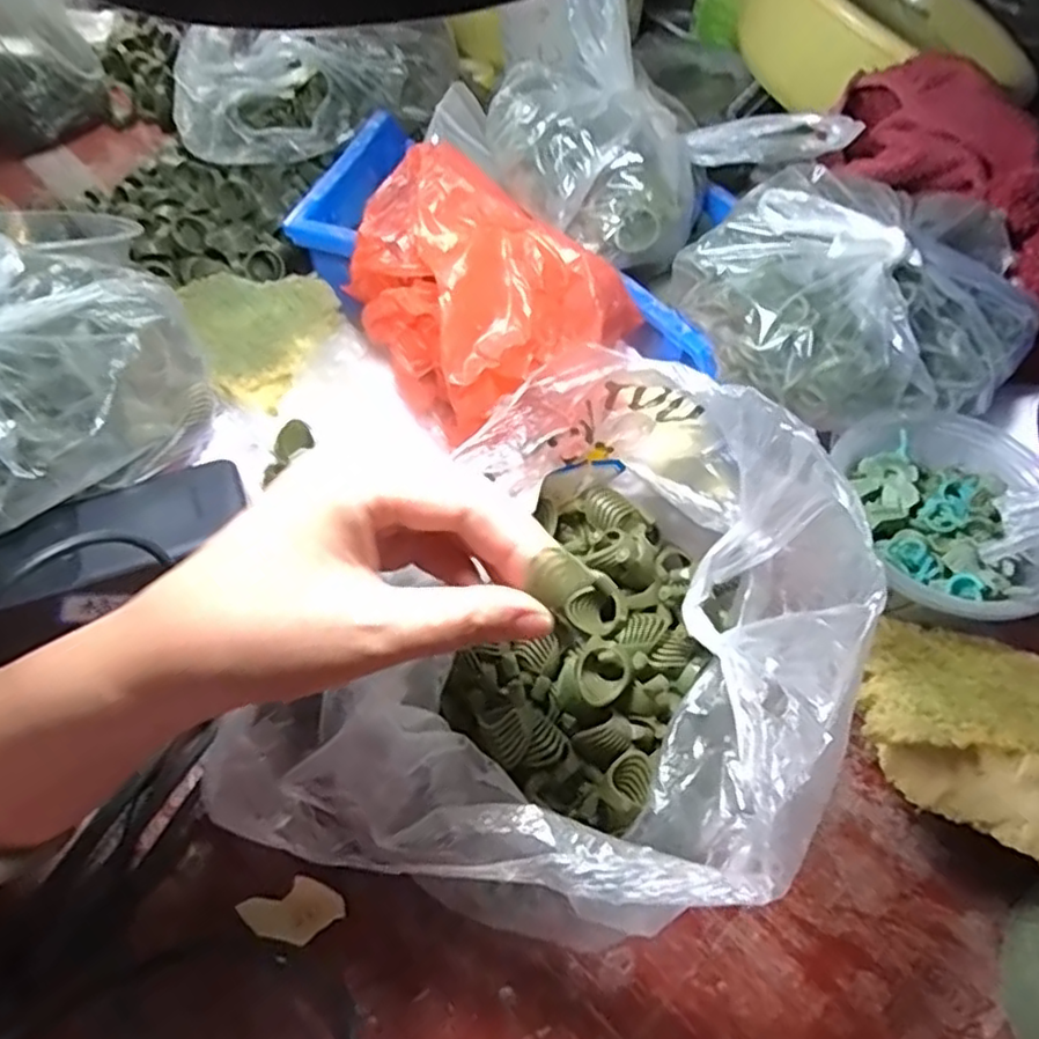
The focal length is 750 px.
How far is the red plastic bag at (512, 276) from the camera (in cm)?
39.4
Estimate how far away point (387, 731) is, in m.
0.238
